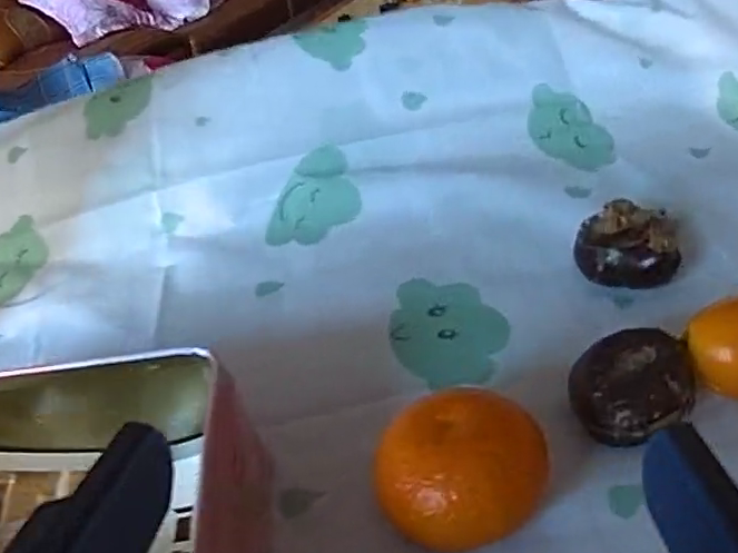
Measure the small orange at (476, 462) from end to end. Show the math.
True size ≈ 4.8 cm
Edges: (377, 496), (545, 439)
Size in the image = √((545 − 377)² + (496 − 439)²) = 177 px
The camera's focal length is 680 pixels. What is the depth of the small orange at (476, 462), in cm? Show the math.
Distance = focal length × true size ÷ size in the image = 680 × 4.8 ÷ 177 = 18.4 cm
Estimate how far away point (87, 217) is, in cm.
34.2
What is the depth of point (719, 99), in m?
0.380
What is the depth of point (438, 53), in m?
0.384
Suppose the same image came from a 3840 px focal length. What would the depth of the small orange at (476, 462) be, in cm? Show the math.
Distance = focal length × true size ÷ size in the image = 3840 × 4.8 ÷ 177 = 104.1 cm
